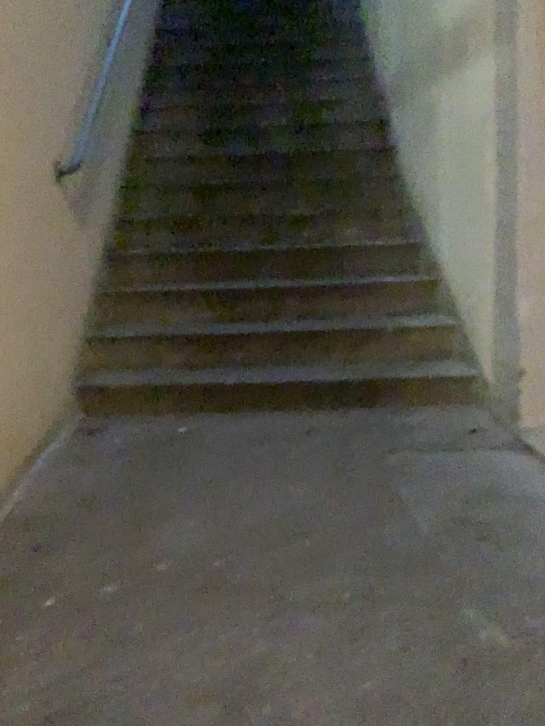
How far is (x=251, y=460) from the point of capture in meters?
3.02

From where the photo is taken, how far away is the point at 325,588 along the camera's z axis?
6.69 ft

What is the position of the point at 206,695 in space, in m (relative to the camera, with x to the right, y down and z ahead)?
(-0.12, 0.62, 1.62)

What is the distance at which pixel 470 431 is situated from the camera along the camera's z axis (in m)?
3.23

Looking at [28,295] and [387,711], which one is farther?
[28,295]

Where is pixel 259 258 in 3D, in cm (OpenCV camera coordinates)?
(-7, -54, 460)

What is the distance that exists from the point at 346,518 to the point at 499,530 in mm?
414

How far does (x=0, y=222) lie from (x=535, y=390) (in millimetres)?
1927

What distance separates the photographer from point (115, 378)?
3.80 metres

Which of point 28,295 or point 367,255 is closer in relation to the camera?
point 28,295

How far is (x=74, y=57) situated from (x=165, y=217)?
3.98 feet

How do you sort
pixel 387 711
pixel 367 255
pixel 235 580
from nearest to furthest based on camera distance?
pixel 387 711 → pixel 235 580 → pixel 367 255

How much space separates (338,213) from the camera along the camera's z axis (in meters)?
4.94

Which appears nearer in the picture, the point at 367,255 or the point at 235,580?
the point at 235,580

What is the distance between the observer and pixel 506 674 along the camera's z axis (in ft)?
5.42

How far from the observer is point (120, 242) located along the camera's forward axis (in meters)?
4.69

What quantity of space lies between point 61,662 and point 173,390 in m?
2.05

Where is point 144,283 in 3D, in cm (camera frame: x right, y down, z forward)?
(-64, -39, 440)

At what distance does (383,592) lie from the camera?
2.00 m

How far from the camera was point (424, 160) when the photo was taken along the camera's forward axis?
15.0 ft

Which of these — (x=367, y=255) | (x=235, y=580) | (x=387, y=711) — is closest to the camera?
(x=387, y=711)

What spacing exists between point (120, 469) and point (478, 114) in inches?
79.3

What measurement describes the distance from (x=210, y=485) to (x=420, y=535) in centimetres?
76
